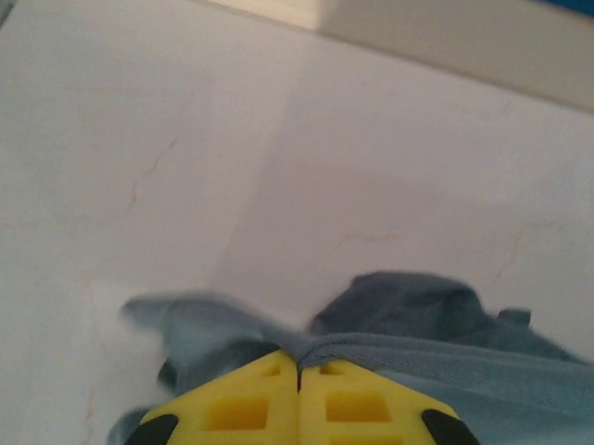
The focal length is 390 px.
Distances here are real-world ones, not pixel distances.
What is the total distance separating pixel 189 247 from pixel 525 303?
1.230 feet

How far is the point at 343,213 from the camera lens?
43.1 centimetres

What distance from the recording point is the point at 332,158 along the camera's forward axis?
45.7 cm

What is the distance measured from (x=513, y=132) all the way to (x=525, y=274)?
216 mm

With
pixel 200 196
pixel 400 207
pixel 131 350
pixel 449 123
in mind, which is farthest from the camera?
pixel 449 123

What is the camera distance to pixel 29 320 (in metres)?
0.315

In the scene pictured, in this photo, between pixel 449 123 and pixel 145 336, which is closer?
pixel 145 336

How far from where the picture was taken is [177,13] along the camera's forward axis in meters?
0.487

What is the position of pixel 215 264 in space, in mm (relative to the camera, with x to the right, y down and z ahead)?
(-78, 40, 372)

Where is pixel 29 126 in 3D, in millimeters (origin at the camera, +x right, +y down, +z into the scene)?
(-263, -95, 381)

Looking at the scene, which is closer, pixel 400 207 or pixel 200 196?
pixel 200 196

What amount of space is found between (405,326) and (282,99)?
0.294 m

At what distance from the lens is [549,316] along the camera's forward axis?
1.456ft

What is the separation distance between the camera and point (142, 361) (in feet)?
1.060

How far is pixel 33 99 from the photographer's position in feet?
1.291

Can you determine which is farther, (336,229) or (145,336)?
(336,229)

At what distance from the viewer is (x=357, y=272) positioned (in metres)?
0.406

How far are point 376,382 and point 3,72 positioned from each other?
0.488 m

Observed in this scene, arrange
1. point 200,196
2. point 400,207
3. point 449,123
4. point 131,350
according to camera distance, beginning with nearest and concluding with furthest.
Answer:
point 131,350
point 200,196
point 400,207
point 449,123

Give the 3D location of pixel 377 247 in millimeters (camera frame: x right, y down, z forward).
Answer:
(87, 27, 424)

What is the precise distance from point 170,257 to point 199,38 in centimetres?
28.3

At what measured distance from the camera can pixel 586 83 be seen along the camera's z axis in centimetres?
56.9

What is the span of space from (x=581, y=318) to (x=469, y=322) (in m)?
0.164
